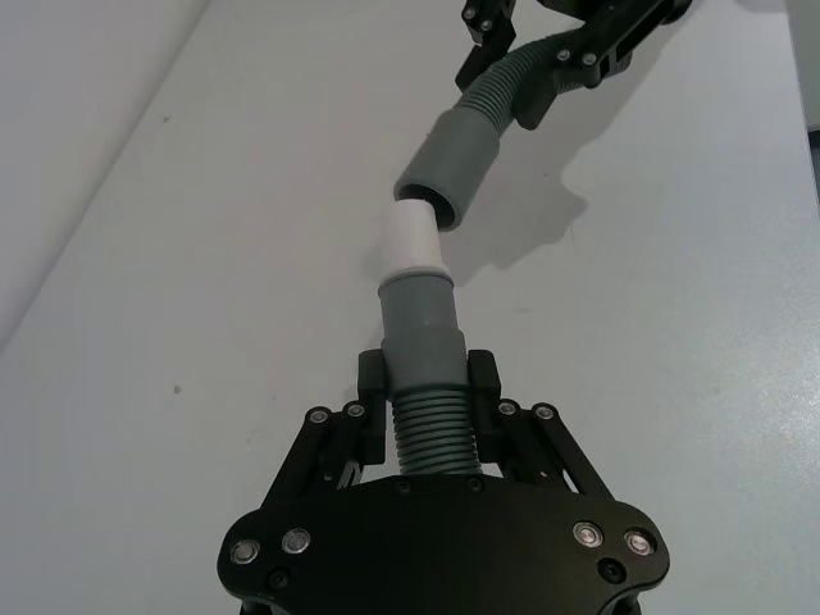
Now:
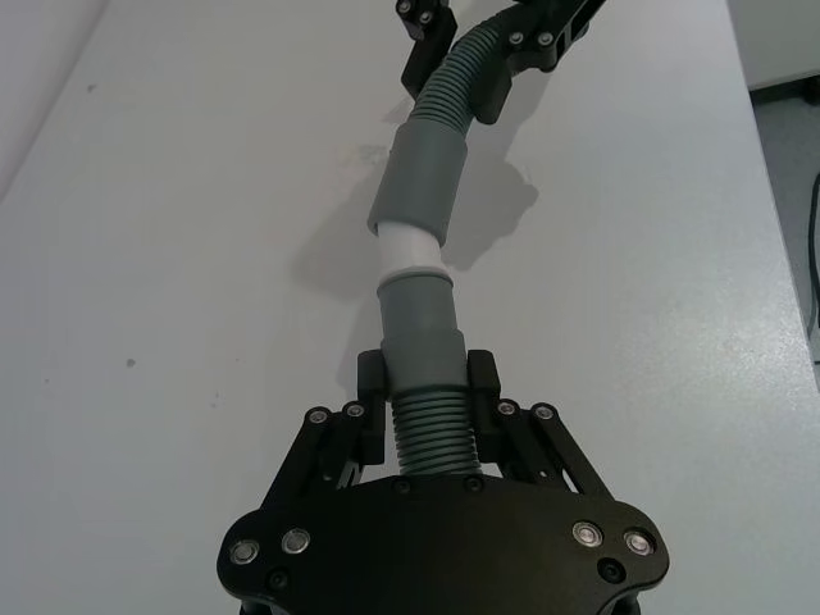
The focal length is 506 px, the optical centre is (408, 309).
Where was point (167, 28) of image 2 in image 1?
[240, 62]
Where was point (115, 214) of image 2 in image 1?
[178, 241]
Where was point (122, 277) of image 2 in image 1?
[179, 304]
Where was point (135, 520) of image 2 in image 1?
[169, 546]
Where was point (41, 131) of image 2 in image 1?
[121, 157]
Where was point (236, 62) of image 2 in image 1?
[300, 97]
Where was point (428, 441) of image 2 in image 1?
moved
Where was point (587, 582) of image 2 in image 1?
on the gripper
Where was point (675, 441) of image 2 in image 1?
[713, 529]
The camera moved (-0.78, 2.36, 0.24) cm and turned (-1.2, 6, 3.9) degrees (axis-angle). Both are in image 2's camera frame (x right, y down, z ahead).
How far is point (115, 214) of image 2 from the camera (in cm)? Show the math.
In image 1: (178, 241)
Lens distortion: small
Corrected for the turn = (178, 241) rotated by (1.2, -6, -3.9) degrees = (105, 245)
Disparity in y = 245 - 214 = 31 px
Pixels from centre = 245 - 309 = -64 px
Depth = (focal length · move down - pixels from centre · move ahead) / disparity = (506 · 2.36 - (-64) · 0.24) / 31 = (1194.16 - (-15.36)) / 31 = 1209.52 / 31 = 39.0 cm
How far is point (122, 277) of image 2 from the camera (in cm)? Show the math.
In image 1: (179, 304)
Lens distortion: small
Corrected for the turn = (179, 304) rotated by (1.2, -6, -3.9) degrees = (112, 311)
Disparity in y = 311 - 277 = 34 px
Pixels from centre = 311 - 309 = 2 px
Depth = (focal length · move down - pixels from centre · move ahead) / disparity = (506 · 2.36 - 2 · 0.24) / 34 = (1194.16 - 0.48) / 34 = 1193.68 / 34 = 35.1 cm
